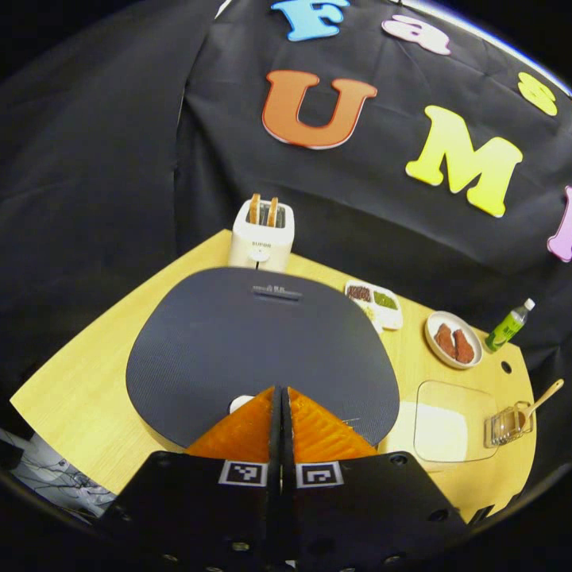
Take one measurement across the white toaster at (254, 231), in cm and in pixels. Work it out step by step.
True size ~ 10.8 cm
Opposite edges: (232, 228), (293, 237)
Size in the image = sqrt((293 - 232)**2 + (237 - 228)**2) = 62 px
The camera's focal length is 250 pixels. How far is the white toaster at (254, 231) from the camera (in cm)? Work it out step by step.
Distance = focal length * true size / size in the image = 250 * 10.8 / 62 = 43.5 cm
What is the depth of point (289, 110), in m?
0.540
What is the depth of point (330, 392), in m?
0.192
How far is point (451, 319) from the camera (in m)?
0.570
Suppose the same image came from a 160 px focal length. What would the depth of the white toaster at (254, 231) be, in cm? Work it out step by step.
Distance = focal length * true size / size in the image = 160 * 10.8 / 62 = 27.9 cm
